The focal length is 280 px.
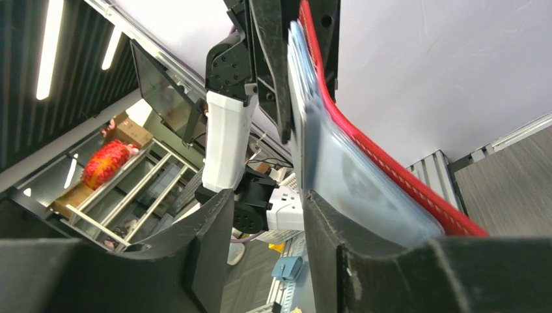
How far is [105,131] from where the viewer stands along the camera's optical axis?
3.888 m

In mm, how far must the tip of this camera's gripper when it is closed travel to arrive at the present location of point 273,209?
306

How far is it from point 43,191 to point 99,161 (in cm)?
83.7

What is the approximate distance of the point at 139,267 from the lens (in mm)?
46

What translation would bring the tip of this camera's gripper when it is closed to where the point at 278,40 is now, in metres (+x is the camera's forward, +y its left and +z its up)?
(0.037, -0.007, 0.098)

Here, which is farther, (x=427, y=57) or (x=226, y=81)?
(x=427, y=57)

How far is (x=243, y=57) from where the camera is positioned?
0.304 meters

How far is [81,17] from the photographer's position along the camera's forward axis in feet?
8.677

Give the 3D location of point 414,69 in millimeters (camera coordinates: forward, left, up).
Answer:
(584, -297, 189)

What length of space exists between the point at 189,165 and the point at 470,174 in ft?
13.452

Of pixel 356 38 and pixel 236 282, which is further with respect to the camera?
pixel 236 282

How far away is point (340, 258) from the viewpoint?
69 millimetres

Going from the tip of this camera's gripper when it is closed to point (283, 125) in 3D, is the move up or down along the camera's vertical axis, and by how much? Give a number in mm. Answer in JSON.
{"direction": "up", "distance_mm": 42}

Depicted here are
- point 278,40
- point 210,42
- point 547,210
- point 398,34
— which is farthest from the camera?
point 210,42

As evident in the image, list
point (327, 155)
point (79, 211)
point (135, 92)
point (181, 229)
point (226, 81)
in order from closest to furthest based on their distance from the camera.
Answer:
point (181, 229) → point (327, 155) → point (226, 81) → point (79, 211) → point (135, 92)

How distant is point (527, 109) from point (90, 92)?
170.73 inches

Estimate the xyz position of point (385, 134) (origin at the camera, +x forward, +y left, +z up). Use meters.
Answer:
(0.692, -0.277, 0.063)

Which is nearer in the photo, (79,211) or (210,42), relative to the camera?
(210,42)

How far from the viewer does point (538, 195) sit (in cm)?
42.9

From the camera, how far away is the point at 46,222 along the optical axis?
3.230m

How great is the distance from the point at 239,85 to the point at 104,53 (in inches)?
149.14

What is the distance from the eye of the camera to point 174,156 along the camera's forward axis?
14.046 feet

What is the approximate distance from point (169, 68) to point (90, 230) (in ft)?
10.892

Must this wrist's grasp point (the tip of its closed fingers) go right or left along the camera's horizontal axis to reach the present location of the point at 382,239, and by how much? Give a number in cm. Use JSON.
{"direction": "right", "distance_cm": 3.4}

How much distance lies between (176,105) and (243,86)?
40.6 centimetres

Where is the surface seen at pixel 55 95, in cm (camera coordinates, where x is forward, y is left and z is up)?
(310.3, 242.4, 71.8)

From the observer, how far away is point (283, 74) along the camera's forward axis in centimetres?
18.6
